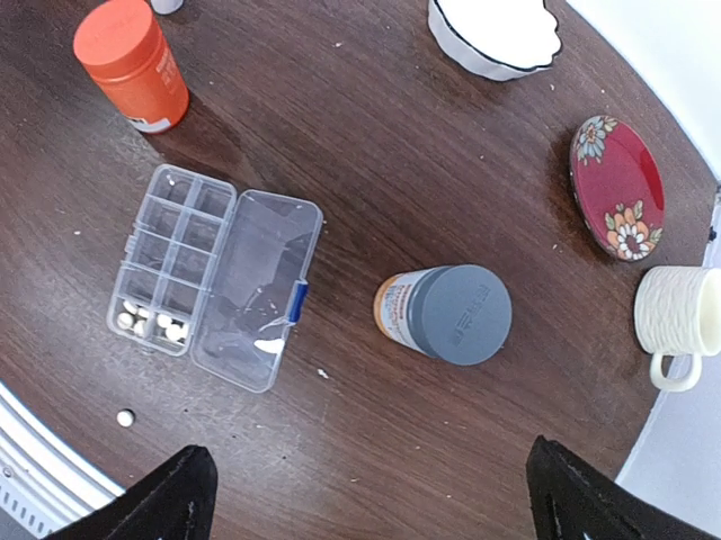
(1) If someone viewed this photo upside down, would the cream mug look lower than the orange-capped bottle near 121,47 to them?
Solution: no
(2) Viewing the camera frame through a mirror by mistake, on which side of the gripper would the orange-capped bottle near 121,47 seem to be, left or right?
Solution: right
(3) From the camera's view, the orange-capped bottle near 121,47 is on which side of the cream mug: right or left?
Solution: left
(4) In a sideways sweep starting at the far right edge of the camera view, does the gripper line up with the cream mug before or after its current spot?
Solution: before
(5) Pushing the red flowered dish near 614,171 from its left side in the image, would it travel toward the middle or the edge of the photo?
Solution: the edge
(6) Suppose the picture is rotated 270 degrees counterclockwise. Is the red flowered dish near 614,171 then in the top or bottom half?
Solution: bottom
